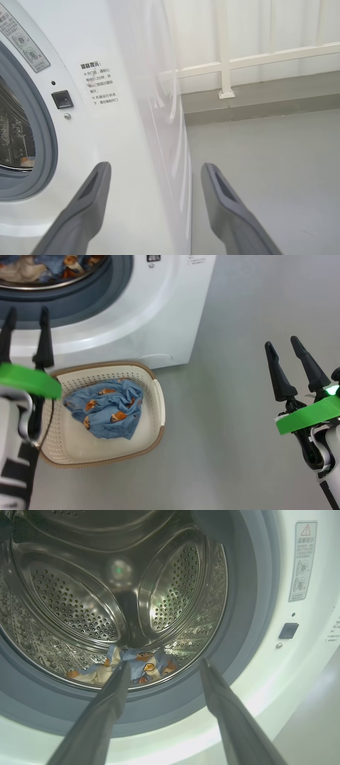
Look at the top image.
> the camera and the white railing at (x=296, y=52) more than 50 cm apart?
Yes
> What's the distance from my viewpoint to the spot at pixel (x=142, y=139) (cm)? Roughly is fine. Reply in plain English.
In camera coordinates, the spot at pixel (x=142, y=139) has a depth of 28 cm.
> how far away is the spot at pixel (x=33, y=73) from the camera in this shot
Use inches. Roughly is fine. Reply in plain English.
Relative to the camera, the spot at pixel (x=33, y=73) sits at a depth of 11 in.
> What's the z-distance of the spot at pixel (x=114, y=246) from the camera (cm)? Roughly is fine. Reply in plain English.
Looking through the camera, the spot at pixel (x=114, y=246) is about 39 cm away.
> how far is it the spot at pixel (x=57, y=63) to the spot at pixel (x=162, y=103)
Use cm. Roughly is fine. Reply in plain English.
Between the spot at pixel (x=57, y=63) and the spot at pixel (x=162, y=103), the distance is 18 cm.
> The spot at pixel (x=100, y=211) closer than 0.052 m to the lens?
No
